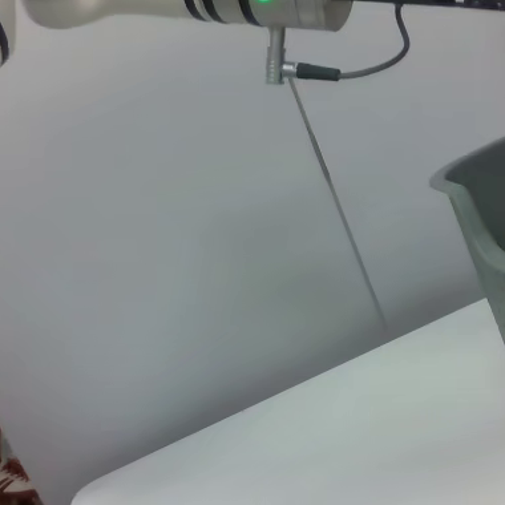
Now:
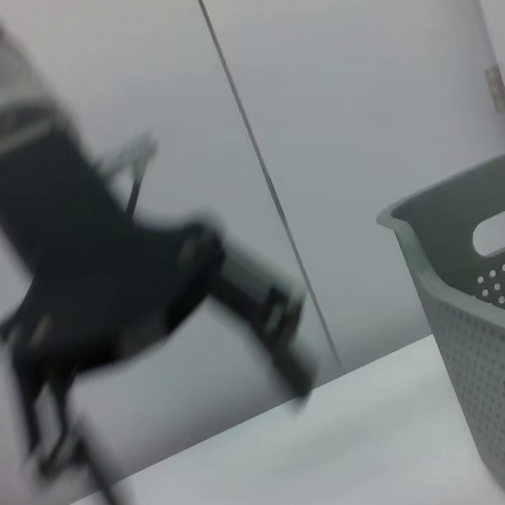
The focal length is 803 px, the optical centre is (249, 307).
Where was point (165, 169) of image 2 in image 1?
[207, 131]
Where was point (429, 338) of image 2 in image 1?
[483, 302]
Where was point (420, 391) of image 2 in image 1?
[472, 358]
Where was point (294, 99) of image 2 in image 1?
[340, 54]
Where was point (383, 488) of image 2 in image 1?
[434, 459]
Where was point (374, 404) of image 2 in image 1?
[423, 372]
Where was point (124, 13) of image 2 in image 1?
out of view
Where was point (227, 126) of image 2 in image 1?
[271, 85]
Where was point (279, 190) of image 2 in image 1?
[325, 151]
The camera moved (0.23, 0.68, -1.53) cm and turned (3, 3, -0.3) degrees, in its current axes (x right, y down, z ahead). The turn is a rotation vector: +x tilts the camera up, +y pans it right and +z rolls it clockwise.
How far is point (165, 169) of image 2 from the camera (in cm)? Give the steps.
Same point in image 1: (207, 131)
Lens distortion: small
With the camera's turn undone = (207, 131) rotated by (-3, -3, 0.3) degrees = (166, 174)
Disparity in y = 174 - 169 = 5 px, too small to triangulate
Estimated depth ≈ 77.8 cm
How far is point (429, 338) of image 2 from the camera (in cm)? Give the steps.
Same point in image 1: (483, 302)
Lens distortion: small
With the camera's turn undone = (483, 302) rotated by (-3, -3, 0.3) degrees = (438, 345)
Disparity in x = 438 - 429 = 9 px, too small to triangulate
Estimated depth ≈ 81.8 cm
